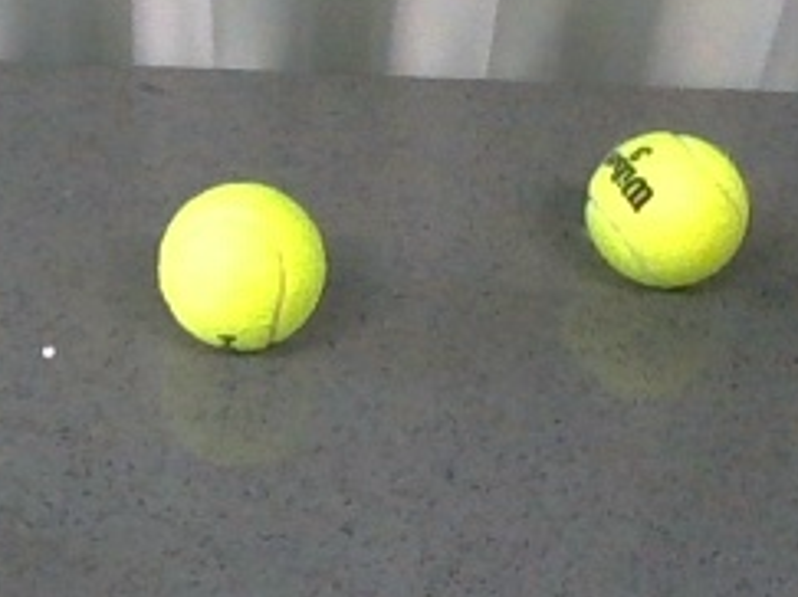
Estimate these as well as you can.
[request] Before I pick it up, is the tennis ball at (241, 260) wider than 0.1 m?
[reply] no
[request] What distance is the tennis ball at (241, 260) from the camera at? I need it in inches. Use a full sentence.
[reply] From the lens, the tennis ball at (241, 260) is about 20 in away.
